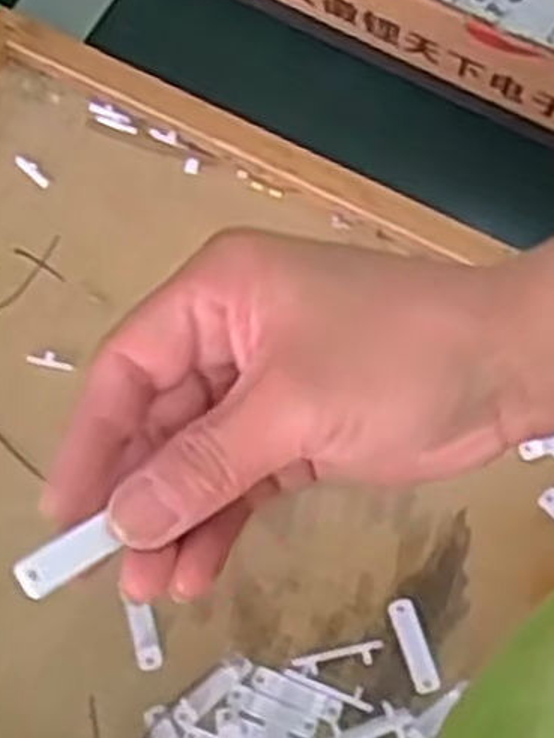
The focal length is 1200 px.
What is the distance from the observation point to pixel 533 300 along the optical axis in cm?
29.8

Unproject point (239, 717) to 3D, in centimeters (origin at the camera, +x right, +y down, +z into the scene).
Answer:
(-1.5, 13.9, 48.4)

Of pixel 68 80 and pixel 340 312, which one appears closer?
pixel 340 312

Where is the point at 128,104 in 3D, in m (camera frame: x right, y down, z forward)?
(-0.071, -0.127, 0.570)

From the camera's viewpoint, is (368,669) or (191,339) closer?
(191,339)

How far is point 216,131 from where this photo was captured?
1.844 feet

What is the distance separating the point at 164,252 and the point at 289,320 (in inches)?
10.80

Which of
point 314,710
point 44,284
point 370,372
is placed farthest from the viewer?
point 44,284

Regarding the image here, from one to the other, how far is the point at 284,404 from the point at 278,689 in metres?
0.234

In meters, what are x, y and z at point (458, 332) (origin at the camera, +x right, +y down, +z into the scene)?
(0.043, -0.009, 0.288)

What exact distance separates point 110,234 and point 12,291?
0.053m

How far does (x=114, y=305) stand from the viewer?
1.787 feet

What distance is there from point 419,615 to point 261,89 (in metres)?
0.280

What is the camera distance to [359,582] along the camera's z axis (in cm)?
50.5

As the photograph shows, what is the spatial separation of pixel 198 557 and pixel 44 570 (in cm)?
4.1

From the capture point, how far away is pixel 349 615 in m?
0.501

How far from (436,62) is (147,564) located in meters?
0.334

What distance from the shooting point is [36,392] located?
1.739ft

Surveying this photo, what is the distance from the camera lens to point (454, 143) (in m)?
0.596

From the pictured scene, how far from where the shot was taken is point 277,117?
0.621m

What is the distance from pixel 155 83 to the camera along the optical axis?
563 millimetres

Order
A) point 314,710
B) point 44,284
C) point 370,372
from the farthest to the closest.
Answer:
point 44,284
point 314,710
point 370,372

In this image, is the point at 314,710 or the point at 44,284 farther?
the point at 44,284
